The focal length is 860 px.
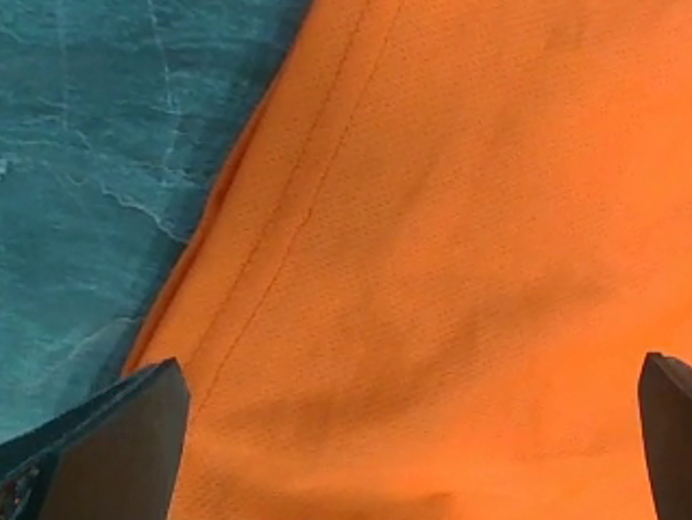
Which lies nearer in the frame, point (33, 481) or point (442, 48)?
point (33, 481)

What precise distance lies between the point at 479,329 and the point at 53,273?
0.324 ft

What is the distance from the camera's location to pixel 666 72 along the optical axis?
20.9cm

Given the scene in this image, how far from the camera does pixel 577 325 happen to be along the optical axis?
0.220m

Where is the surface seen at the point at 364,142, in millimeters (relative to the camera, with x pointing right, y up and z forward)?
(4, 26, 187)

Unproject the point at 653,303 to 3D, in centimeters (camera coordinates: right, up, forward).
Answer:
(8.4, -1.2, 22.8)

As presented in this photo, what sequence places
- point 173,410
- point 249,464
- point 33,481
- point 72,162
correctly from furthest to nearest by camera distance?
1. point 249,464
2. point 72,162
3. point 173,410
4. point 33,481

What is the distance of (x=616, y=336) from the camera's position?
22.6 cm

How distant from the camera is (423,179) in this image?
0.195 meters

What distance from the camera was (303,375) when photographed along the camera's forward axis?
0.642 feet

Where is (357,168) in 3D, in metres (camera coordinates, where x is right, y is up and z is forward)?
(0.003, 0.020, 0.188)

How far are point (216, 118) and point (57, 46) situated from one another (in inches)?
1.27

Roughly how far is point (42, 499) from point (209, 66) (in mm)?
102

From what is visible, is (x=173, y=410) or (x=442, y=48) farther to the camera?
(x=442, y=48)

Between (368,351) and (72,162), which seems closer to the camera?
(72,162)

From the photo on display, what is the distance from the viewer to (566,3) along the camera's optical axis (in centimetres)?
19.5

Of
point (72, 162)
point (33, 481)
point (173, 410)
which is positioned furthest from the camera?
point (72, 162)

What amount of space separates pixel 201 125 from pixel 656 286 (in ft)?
0.422

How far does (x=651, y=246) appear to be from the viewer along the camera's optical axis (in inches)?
8.73

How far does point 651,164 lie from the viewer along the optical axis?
0.215m

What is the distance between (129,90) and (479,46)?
0.076 metres

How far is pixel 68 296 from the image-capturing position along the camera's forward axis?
177mm
